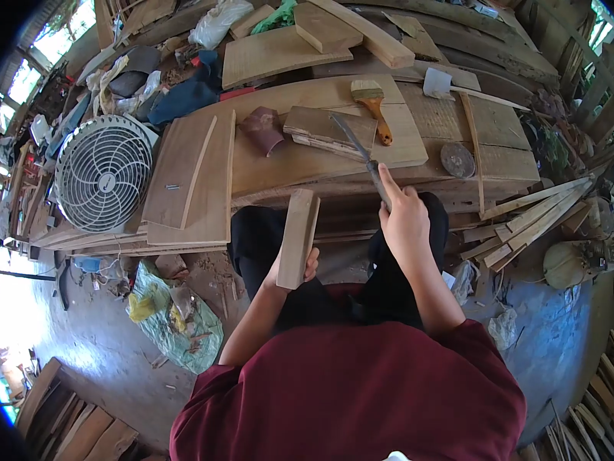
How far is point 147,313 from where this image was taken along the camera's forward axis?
3.675ft

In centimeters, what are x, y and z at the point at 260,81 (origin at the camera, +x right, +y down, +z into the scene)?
(-13.2, -40.6, 54.3)

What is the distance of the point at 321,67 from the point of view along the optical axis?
18.97 inches

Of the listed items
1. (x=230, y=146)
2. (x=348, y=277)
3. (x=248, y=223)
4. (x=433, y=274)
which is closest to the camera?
(x=433, y=274)

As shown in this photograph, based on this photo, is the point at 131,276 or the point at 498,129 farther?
the point at 131,276

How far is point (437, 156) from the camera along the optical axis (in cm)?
47.6

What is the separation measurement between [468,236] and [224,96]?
1.13 meters

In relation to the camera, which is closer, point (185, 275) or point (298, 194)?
point (298, 194)

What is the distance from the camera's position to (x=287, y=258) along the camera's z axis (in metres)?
0.39

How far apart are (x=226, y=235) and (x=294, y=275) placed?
0.472 ft

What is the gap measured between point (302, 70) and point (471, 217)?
0.83m

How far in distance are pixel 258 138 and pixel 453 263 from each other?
1.02 meters

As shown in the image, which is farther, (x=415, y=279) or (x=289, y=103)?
(x=289, y=103)

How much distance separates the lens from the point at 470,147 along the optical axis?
475mm

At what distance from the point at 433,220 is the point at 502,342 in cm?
104.8

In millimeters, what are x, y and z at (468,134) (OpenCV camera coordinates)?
(422, -260, 481)

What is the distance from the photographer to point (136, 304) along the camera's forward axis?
3.474 ft

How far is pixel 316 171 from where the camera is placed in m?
0.47

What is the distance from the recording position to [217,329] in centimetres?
105.3

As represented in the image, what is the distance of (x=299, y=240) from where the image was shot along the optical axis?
39.2 centimetres

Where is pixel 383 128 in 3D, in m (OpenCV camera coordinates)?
(0.158, -0.218, 0.449)

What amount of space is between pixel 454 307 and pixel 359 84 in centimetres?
51.2

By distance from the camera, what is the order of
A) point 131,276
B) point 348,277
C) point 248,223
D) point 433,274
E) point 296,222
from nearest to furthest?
point 433,274 → point 296,222 → point 248,223 → point 348,277 → point 131,276
